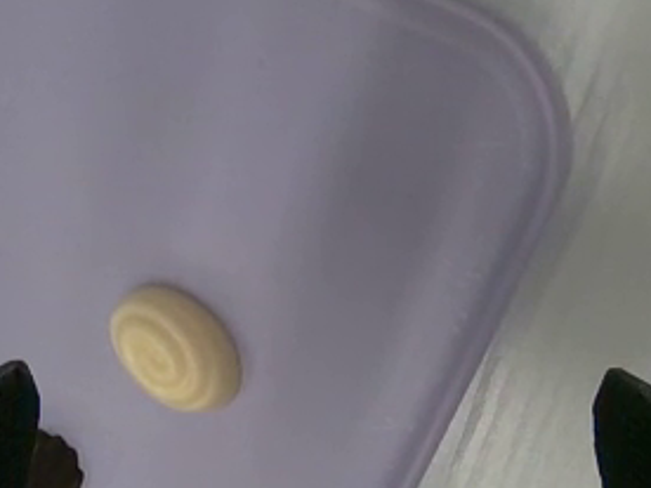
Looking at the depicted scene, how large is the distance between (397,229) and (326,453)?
6.2cm

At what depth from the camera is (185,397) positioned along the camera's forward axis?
0.24m

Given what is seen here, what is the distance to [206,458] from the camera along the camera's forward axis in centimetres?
25.1

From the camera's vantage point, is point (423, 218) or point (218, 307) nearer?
point (423, 218)

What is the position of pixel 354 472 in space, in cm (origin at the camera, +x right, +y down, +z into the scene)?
(0.8, 5.9, 23.7)

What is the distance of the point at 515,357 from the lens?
0.22 meters

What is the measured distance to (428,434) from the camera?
0.737ft

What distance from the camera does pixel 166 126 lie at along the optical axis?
9.50 inches

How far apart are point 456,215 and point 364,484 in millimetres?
74

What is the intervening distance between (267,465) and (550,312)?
0.282ft

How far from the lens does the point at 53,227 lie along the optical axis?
0.26 metres

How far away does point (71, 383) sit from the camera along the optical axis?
0.862ft

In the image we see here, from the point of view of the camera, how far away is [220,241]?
0.24 meters

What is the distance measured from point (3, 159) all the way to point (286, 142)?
0.09 m

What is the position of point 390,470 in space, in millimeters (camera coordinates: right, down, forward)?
(17, 58, 234)

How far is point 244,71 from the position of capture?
232mm

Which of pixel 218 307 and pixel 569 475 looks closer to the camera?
pixel 569 475

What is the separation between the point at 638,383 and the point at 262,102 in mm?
126

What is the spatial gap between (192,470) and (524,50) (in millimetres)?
141

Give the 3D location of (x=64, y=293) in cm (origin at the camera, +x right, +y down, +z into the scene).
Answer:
(-7.3, 1.4, 25.9)
